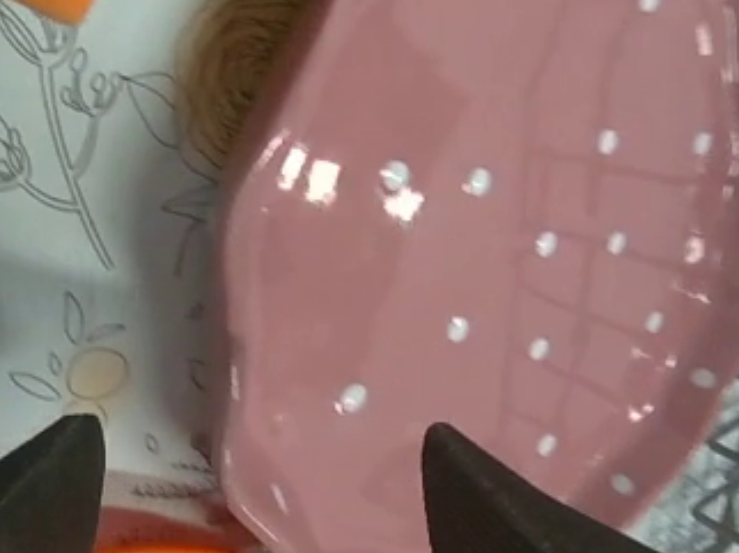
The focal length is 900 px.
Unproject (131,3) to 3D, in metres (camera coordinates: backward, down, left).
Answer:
(-0.156, -0.048, 0.042)

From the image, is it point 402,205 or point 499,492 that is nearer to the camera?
point 499,492

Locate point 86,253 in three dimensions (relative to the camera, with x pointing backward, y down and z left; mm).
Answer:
(-163, -4, 53)

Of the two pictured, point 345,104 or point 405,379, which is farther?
point 405,379

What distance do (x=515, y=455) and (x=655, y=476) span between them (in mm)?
55

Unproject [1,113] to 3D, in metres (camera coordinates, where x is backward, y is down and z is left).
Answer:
(-0.146, -0.027, 0.062)

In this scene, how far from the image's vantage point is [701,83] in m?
0.25

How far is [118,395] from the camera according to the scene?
0.18 meters

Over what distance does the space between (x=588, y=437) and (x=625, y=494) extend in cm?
2.2

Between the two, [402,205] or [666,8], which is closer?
[402,205]

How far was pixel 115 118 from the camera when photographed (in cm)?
16.0

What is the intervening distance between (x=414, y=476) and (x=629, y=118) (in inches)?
4.11

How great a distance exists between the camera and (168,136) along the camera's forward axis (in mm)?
167

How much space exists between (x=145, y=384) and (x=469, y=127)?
0.290ft

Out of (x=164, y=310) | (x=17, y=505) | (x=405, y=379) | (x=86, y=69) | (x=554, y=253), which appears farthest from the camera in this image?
(x=554, y=253)

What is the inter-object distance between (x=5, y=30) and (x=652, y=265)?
0.18 meters

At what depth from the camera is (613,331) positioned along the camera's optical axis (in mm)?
259

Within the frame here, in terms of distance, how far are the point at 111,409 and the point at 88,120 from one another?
0.06 meters

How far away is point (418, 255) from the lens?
0.20 metres

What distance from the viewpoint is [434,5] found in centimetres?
18.4

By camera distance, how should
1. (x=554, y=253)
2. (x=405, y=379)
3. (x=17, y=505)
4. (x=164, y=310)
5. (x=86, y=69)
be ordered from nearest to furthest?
(x=17, y=505), (x=86, y=69), (x=164, y=310), (x=405, y=379), (x=554, y=253)

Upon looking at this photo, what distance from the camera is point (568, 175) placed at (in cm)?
22.7

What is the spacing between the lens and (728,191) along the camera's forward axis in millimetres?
271
